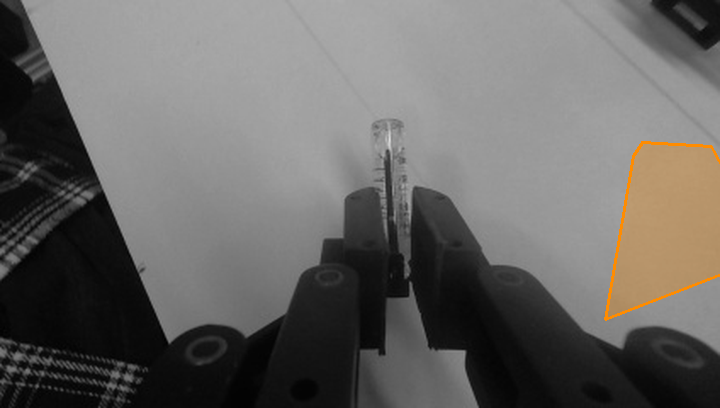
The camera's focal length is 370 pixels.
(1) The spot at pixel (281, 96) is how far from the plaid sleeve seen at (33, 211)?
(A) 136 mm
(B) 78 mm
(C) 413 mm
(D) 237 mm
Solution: (A)
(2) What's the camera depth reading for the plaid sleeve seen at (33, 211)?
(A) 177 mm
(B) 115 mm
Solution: (A)
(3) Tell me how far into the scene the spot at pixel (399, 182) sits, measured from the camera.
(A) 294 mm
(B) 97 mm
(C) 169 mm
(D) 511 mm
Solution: (B)
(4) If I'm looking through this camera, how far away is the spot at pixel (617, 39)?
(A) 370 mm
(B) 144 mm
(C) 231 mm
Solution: (B)
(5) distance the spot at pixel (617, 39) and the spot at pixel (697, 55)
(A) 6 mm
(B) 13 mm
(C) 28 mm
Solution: (C)
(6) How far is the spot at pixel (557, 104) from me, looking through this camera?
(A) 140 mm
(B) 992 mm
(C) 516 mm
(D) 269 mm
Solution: (A)
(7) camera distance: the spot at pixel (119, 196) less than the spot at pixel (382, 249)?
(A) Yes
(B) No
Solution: (B)
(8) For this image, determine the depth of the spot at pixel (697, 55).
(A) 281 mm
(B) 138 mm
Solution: (B)
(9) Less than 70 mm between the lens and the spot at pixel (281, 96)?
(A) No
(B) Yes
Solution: (A)
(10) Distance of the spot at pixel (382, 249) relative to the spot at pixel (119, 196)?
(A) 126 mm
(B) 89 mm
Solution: (A)
